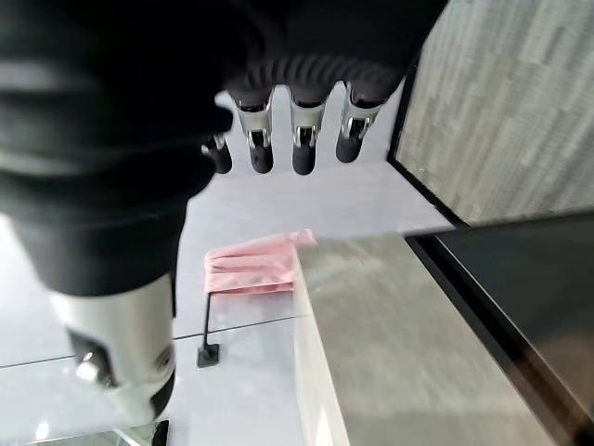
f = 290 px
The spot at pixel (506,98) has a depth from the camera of 81 cm.
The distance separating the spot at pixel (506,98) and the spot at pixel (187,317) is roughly 109 cm.
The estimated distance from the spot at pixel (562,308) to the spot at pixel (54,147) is 41 cm.
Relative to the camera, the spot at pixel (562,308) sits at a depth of 29 cm.
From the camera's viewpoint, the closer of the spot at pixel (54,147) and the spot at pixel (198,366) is the spot at pixel (54,147).
